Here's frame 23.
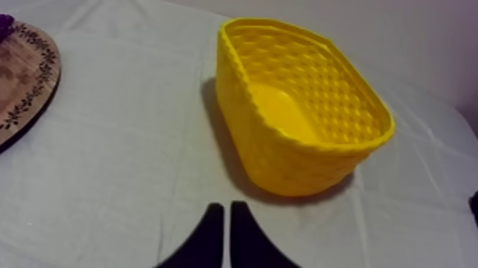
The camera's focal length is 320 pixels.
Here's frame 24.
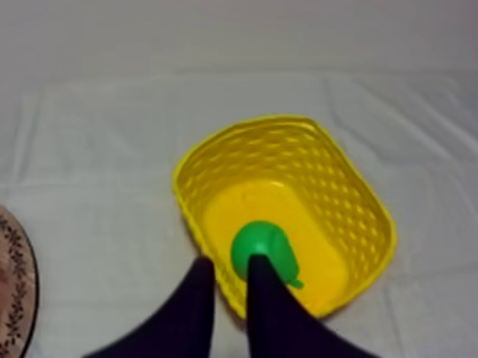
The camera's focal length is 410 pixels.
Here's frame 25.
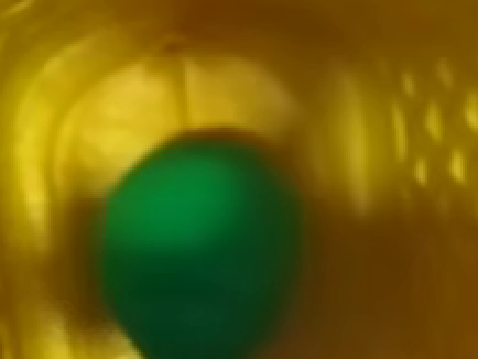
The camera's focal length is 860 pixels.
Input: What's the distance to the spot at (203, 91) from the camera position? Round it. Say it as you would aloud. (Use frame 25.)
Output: twenty-seven centimetres
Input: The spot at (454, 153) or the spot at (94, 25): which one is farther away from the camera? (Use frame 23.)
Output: the spot at (454, 153)
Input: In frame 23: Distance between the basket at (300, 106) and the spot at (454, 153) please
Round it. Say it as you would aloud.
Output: thirty-seven centimetres
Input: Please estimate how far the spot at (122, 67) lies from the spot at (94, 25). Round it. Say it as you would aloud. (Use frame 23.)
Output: thirteen centimetres
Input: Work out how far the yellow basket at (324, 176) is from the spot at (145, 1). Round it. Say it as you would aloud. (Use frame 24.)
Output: thirty-five centimetres
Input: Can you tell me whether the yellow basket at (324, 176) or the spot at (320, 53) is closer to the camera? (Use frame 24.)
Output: the yellow basket at (324, 176)
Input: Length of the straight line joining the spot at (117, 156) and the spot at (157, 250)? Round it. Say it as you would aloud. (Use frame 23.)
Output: eleven centimetres
